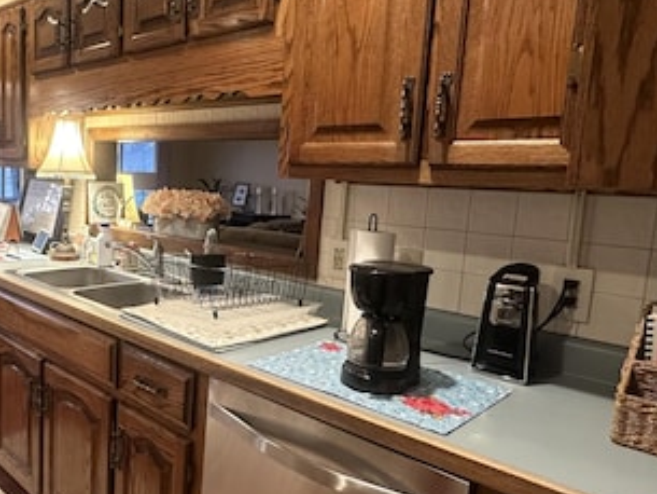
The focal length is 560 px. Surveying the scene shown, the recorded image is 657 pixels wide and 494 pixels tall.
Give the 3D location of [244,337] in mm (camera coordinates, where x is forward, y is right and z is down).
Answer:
(1439, -228, 232)

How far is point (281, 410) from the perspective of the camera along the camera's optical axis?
119 centimetres

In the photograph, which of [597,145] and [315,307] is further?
[315,307]

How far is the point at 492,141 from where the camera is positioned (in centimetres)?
124

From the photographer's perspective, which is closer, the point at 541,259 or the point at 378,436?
the point at 378,436

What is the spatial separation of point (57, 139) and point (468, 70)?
1761mm

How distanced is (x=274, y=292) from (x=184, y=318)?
38 centimetres

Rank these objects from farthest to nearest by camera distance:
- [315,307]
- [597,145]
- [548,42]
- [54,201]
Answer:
1. [54,201]
2. [315,307]
3. [548,42]
4. [597,145]

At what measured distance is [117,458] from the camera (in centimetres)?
153

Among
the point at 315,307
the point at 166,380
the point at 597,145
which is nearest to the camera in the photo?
the point at 597,145

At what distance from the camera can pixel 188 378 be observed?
134 cm

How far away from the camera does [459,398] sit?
123cm

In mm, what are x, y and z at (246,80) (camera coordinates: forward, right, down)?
(1584, -245, -468)

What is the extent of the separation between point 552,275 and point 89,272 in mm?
1644

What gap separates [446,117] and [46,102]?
5.93ft

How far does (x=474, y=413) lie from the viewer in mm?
1162

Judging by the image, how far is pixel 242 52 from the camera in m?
1.59

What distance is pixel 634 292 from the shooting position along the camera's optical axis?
1415 millimetres

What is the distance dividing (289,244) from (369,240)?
1.38 feet

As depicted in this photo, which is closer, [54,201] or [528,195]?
[528,195]

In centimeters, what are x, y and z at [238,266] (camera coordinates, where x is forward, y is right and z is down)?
(193, -33, 7)

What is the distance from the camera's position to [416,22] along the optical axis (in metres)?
1.29

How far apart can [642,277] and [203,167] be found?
1.35 meters
